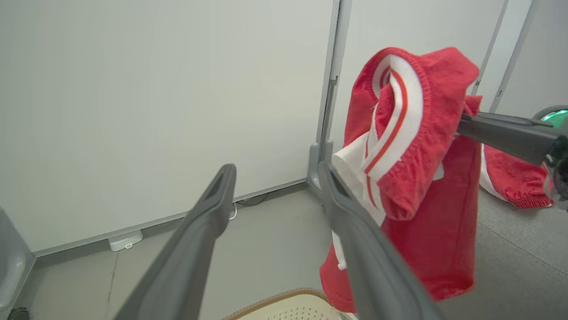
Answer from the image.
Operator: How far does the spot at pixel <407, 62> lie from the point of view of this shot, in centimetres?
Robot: 15.0cm.
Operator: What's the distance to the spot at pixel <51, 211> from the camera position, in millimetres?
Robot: 540mm.
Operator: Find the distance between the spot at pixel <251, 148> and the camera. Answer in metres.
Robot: 0.763m.
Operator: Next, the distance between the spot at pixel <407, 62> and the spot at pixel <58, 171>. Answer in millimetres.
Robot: 756mm.
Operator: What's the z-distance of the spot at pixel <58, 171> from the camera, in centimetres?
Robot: 51.5cm.
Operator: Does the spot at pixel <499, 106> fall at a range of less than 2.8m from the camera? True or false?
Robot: True.
